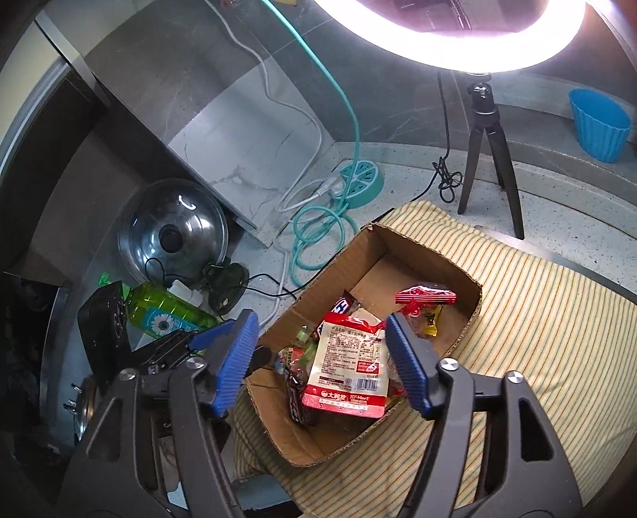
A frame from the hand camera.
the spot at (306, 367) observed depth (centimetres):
26.1
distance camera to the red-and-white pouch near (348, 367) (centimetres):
21.1
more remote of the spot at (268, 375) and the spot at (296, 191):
spot at (296, 191)
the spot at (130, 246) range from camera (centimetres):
49.0
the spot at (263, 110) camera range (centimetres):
44.6
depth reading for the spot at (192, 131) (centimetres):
37.7
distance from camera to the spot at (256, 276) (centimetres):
52.2
